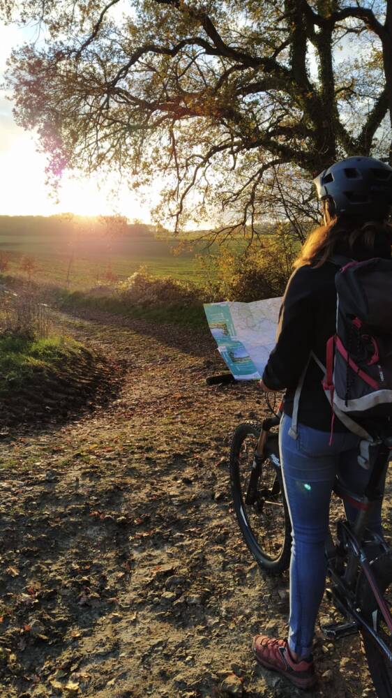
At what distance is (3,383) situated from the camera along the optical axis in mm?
7000

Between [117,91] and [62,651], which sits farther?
[117,91]

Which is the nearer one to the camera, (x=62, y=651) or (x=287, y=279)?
(x=62, y=651)

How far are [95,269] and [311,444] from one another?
43.0m

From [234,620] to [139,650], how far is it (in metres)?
0.63

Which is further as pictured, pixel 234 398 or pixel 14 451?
pixel 234 398

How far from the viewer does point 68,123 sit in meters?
12.5

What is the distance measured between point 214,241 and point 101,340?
4.95 metres

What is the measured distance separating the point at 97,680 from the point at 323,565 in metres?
1.45

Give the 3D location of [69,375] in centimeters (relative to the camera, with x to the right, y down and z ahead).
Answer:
(-242, 51, 830)

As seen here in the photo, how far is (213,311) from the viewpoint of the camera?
2514 millimetres

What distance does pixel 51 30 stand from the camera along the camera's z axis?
1131 cm

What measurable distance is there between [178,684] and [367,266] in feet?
7.76

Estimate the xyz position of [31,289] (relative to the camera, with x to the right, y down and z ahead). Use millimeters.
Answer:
(-9901, -3595, 26188)

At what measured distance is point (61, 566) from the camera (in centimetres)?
335

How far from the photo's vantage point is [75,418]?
273 inches

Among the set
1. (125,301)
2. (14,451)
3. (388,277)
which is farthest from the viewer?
(125,301)

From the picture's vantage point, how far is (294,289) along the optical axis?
1.76 metres

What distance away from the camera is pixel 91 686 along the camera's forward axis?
2369 mm

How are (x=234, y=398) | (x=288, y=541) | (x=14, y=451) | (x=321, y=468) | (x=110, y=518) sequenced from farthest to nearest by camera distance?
(x=234, y=398) → (x=14, y=451) → (x=110, y=518) → (x=288, y=541) → (x=321, y=468)

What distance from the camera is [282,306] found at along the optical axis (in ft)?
6.14

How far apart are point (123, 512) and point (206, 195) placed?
1159cm

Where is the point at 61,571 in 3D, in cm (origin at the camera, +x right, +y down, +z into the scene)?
(-102, 169, 330)
